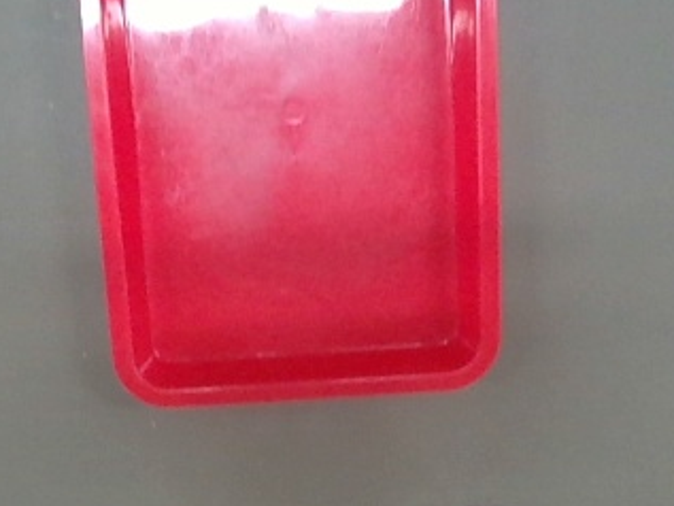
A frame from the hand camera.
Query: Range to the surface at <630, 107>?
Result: 22.7 inches.
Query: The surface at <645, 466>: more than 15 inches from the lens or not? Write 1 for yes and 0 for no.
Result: 1
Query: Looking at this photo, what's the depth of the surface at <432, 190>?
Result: 22.7 inches.
